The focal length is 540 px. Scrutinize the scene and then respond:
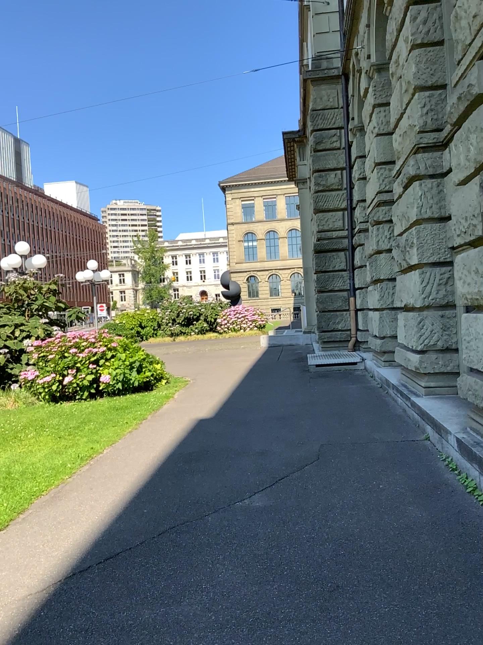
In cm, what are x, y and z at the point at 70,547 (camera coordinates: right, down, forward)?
(-111, 150, 350)

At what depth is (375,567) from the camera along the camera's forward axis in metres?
2.96

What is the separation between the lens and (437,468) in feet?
14.6

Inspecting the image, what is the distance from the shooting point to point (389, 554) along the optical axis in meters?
3.09

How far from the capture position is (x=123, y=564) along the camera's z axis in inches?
126

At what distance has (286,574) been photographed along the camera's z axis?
2.95 metres

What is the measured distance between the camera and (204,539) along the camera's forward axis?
3467 mm

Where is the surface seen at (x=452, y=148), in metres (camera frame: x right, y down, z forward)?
(1.79, -1.40, 4.52)

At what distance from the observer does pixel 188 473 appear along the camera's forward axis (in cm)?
480

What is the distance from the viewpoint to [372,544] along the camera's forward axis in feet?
10.6

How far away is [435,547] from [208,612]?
1393 mm

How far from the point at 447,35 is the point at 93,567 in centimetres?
504

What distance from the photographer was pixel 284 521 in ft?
12.0

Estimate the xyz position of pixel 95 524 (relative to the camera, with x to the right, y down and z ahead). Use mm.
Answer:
(-1037, 1491, 3844)
